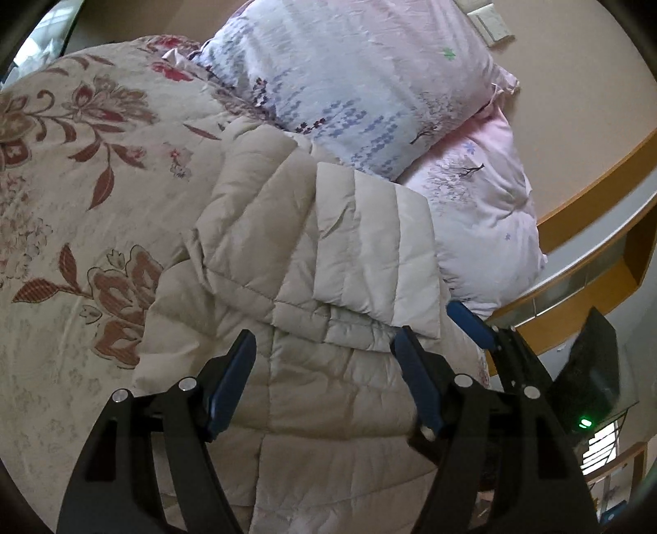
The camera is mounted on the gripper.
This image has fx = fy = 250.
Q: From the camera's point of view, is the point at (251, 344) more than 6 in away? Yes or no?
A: no
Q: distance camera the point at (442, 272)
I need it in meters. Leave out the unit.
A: 0.474
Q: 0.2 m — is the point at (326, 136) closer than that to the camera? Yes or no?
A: no
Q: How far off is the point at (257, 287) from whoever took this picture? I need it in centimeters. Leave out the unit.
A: 14.2
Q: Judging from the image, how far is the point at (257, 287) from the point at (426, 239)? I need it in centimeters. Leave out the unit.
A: 14.4
